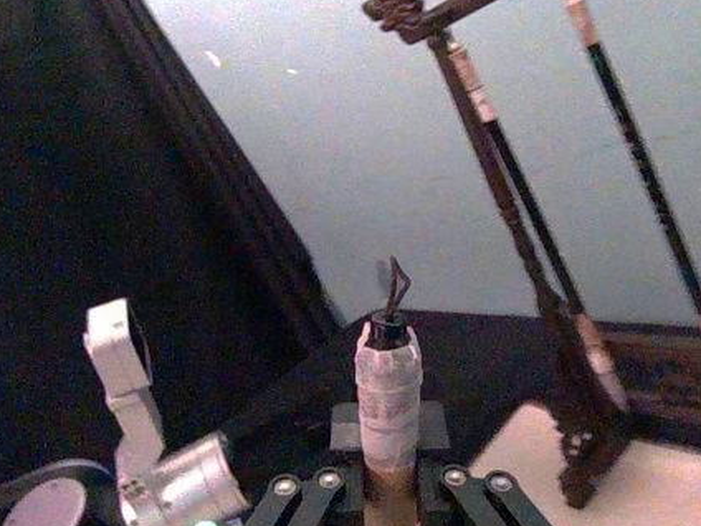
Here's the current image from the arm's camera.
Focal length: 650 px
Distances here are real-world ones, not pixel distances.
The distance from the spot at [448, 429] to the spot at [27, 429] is 0.59 meters.
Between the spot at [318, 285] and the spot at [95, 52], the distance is 0.51 meters.
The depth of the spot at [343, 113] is 0.80 meters.
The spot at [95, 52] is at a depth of 0.98 meters.
